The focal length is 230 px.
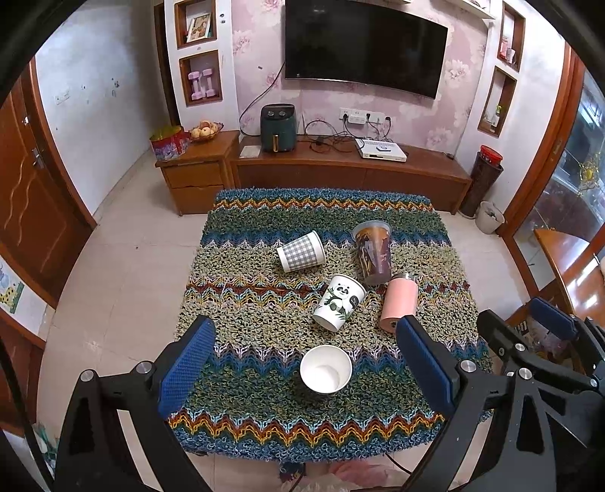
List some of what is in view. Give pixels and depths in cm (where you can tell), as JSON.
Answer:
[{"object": "pink tumbler", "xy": [399, 302], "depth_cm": 38.0}, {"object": "wooden TV cabinet", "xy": [340, 170], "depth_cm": 140.3}, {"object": "zigzag knitted cloth", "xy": [265, 409], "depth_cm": 31.7}, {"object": "paper cup", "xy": [326, 369], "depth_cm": 30.7}, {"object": "wooden door", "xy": [34, 212]}, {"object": "checked cup", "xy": [301, 252], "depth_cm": 44.7}]

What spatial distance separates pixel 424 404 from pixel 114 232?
84.66 inches

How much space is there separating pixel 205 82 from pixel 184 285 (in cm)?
135.3

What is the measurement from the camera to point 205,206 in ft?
4.875

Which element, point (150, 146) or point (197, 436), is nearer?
point (197, 436)

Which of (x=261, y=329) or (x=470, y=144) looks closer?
(x=261, y=329)

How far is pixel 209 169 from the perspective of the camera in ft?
4.153

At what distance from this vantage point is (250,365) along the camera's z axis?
1.197ft

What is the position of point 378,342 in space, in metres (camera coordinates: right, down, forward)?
(0.138, 0.166, 0.393)

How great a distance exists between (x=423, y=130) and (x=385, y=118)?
0.349 metres

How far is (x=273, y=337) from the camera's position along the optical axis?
398mm

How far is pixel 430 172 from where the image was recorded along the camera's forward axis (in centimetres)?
137.6

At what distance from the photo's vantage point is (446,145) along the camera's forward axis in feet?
5.147

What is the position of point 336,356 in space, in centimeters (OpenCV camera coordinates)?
(4.7, 14.9, 31.0)

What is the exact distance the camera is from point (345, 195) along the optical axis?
657 mm

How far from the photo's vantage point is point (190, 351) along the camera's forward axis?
0.087 metres

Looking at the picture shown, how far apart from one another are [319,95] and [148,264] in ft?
5.334

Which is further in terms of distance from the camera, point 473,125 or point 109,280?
point 473,125
